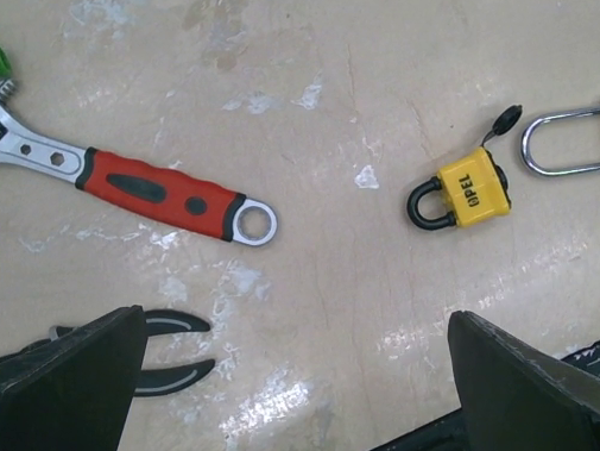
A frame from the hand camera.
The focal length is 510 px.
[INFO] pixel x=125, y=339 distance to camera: 0.133 m
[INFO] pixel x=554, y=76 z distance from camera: 0.365 m
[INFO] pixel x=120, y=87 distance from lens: 0.354 m
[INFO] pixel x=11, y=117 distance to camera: 0.340 m
